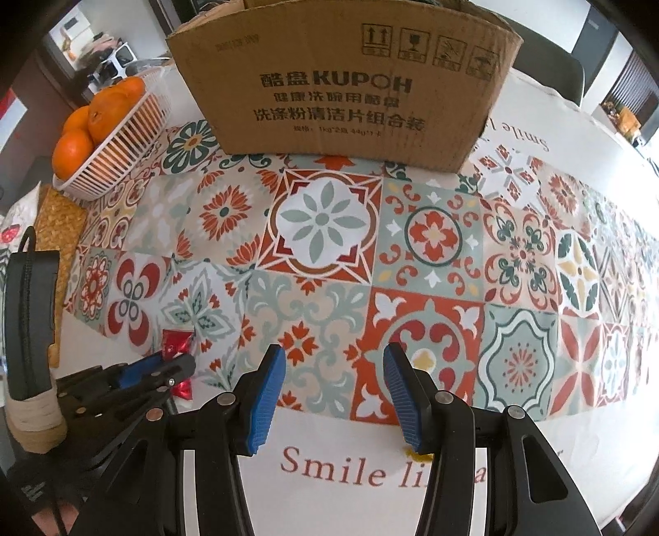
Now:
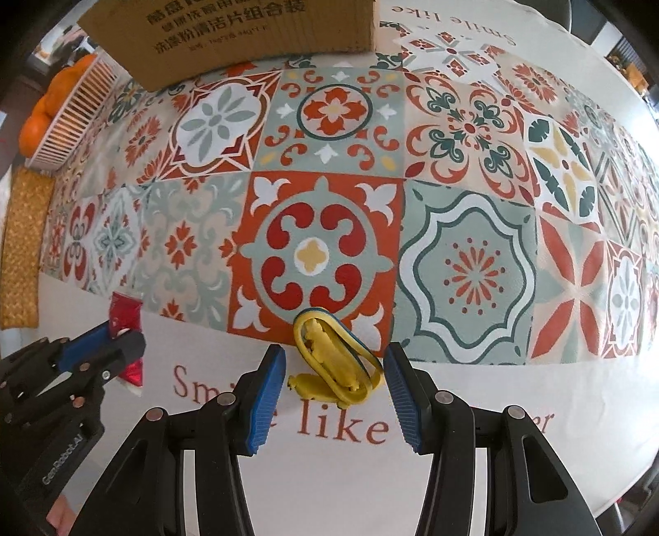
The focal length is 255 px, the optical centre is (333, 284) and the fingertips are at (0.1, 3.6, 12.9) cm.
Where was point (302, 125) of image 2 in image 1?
[410, 247]
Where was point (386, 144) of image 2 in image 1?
[472, 273]
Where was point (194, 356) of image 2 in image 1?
[309, 439]
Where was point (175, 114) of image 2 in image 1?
[268, 195]
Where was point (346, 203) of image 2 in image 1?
[447, 322]
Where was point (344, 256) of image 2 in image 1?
[445, 362]
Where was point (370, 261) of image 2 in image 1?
[461, 365]
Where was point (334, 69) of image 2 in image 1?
[427, 187]
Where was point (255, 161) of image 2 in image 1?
[373, 276]
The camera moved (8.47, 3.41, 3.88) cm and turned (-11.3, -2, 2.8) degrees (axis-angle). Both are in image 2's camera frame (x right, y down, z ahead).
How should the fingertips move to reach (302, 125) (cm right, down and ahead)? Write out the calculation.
In image 1: (410, 247)
Lens distortion: too large to triangulate
Estimated depth ≈ 14.0 cm
Right of the camera ≈ -2.0 cm
Down from the camera ≈ -10.2 cm
From the fingertips = (right, down, depth) - fingertips = (-2.0, -10.2, 14.0) - (0.1, 3.6, 12.9) = (-2.1, -13.8, 1.1) cm
Would the fingertips close on that exact spot? no
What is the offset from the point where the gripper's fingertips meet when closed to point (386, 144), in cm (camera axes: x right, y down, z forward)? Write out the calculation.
In image 1: (472, 273)
Lens distortion: too large to triangulate
Estimated depth ≈ 13.4 cm
Right of the camera ≈ 3.2 cm
Down from the camera ≈ -8.4 cm
From the fingertips = (right, down, depth) - fingertips = (3.2, -8.4, 13.4) - (0.1, 3.6, 12.9) = (3.1, -12.0, 0.5) cm
Would the fingertips close on that exact spot? no
